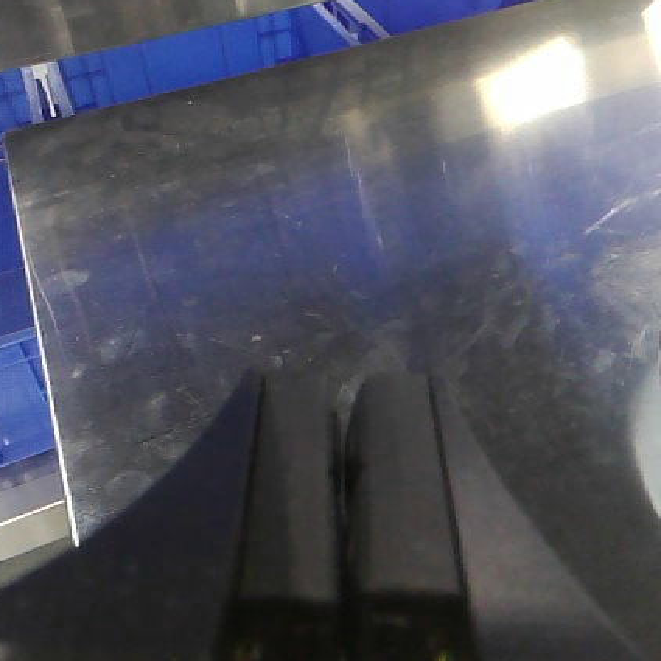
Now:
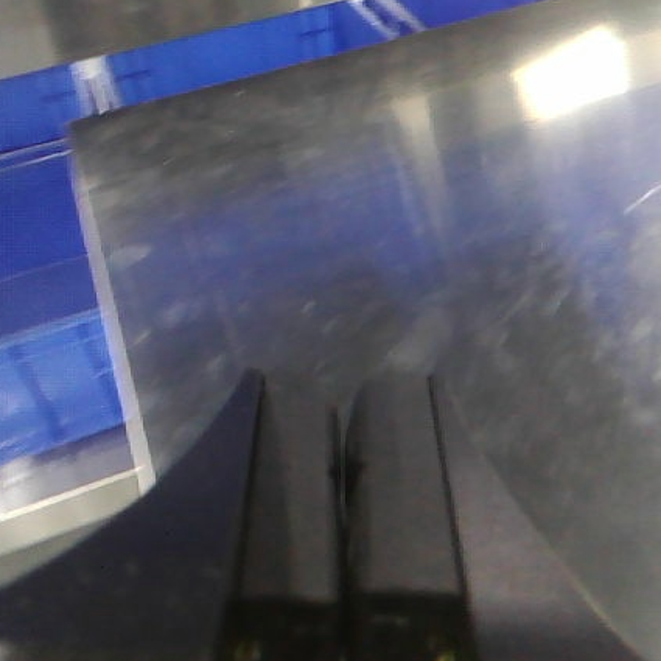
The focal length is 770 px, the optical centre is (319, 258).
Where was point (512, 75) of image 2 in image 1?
[473, 86]
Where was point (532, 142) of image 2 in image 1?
[494, 157]
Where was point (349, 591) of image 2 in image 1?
on the gripper
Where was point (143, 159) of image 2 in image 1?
[86, 174]
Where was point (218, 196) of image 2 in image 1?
[165, 215]
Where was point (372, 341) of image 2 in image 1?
[326, 373]
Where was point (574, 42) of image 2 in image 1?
[534, 53]
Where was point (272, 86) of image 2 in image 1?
[224, 96]
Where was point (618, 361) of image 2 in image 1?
[581, 395]
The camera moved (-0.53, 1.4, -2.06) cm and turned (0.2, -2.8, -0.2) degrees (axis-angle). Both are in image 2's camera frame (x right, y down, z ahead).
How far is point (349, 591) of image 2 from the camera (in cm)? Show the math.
In image 1: it moves with the camera, so can't triangulate
Estimated depth ≈ 7.6 cm
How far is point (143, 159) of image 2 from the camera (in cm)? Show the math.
In image 1: (86, 174)
Lens distortion: small
With the camera's turn undone = (86, 174) rotated by (-0.2, 2.8, 0.2) degrees = (127, 177)
Disparity in y = 177 − 159 = 18 px
Pixels from centre = 177 − 258 = -81 px
Depth = (focal length × move down − pixels from centre × move ahead) ÷ disparity = (770 × 1.4 − (-81) × (-2.06)) ÷ 18 = (1078 − 166.86) ÷ 18 = 911.14 ÷ 18 = 50.6 cm
